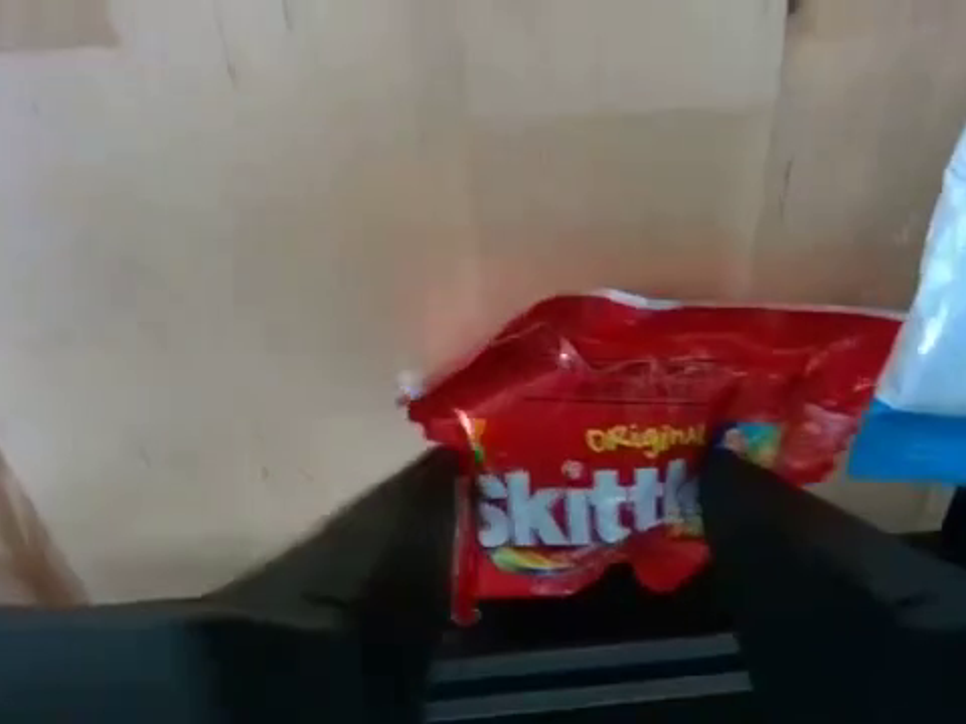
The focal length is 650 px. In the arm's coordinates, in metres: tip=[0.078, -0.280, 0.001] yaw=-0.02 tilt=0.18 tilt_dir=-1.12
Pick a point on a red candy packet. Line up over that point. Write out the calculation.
Red candy packet: pixel (584, 409)
Spot straight below the gripper: (587, 481)
Gap right in the image ≈ -0.002 m
Gap up in the image ≈ 0.019 m
Image right, in the arm's axes = (cos(yaw), sin(yaw)) = (cos(-0.02), sin(-0.02)) = (1.000, -0.020)
Image up, in the arm's axes = (-sin(yaw), cos(yaw)) = (0.020, 1.000)
Move = gap right × image right + gap up × image up = -0.002 × (1.000, -0.020) + 0.019 × (0.020, 1.000) = (-0.002, 0.019) m
Goal = tip + move = (0.078, -0.280) + (-0.002, 0.019) = (0.076, -0.261) m
Distance to move = √((-0.002)² + 0.019²) = 0.019 m
Lined up to begin with (within 0.02 m)? 0.019 < 0.02, so yes
